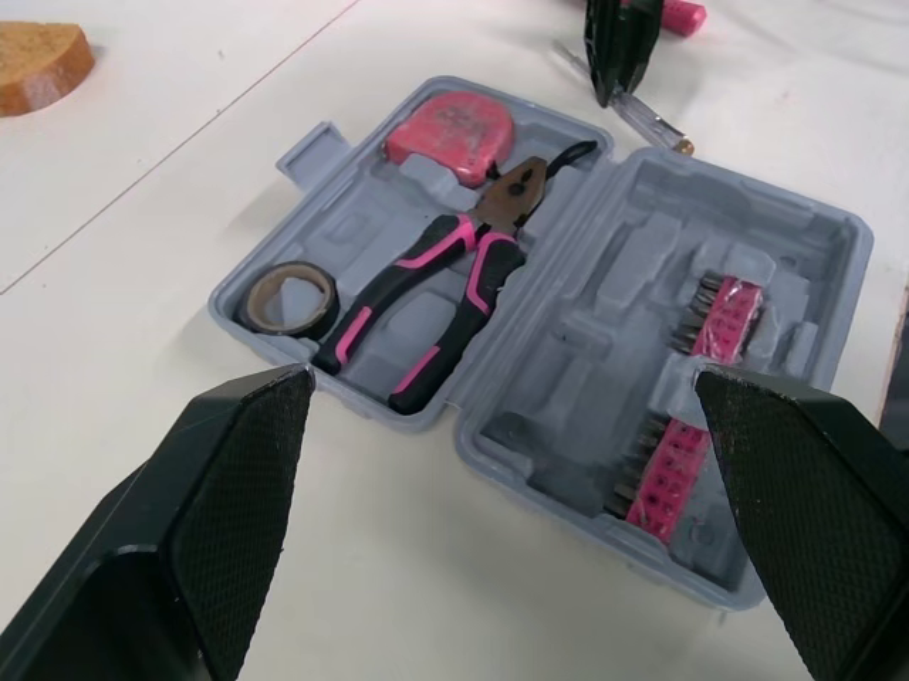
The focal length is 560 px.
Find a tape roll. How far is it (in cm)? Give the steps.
Position in the image: (266, 287)
Endpoints: (244, 293), (338, 303)
Span in pixels = √((338 - 244)² + (303 - 293)²) = 95 px
Physical span ≈ 4.5 cm
Depth = focal length · physical span / span in pixels = 560 · 4.5 / 95 = 26.5 cm
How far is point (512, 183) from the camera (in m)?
0.29
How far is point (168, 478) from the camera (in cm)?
6.2
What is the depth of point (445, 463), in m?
0.22
